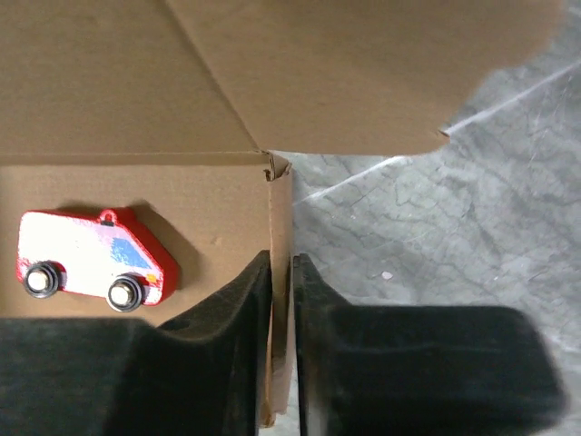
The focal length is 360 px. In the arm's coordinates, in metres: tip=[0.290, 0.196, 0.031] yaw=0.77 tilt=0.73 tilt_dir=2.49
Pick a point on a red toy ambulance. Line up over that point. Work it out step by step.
Red toy ambulance: pixel (107, 256)
Going straight down, the gripper lands at: (289, 255)
Error right in the picture ≈ -0.081 m
Error up in the picture ≈ -0.003 m
Picture right, in the arm's axes = (cos(yaw), sin(yaw)) = (cos(0.77), sin(0.77)) = (0.718, 0.696)
Picture up, in the arm's axes = (-sin(yaw), cos(yaw)) = (-0.696, 0.718)
Move = error right * picture right + error up * picture up = -0.081 * (0.718, 0.696) + (-0.003) * (-0.696, 0.718) = (-0.056, -0.059) m
Target = tip + move = (0.290, 0.196) + (-0.056, -0.059) = (0.234, 0.137) m
Length of the move = sqrt((-0.056)^2 + (-0.059)^2) = 0.081 m
Lined up before moving (within 0.02 m)? 0.081 >= 0.02, so no
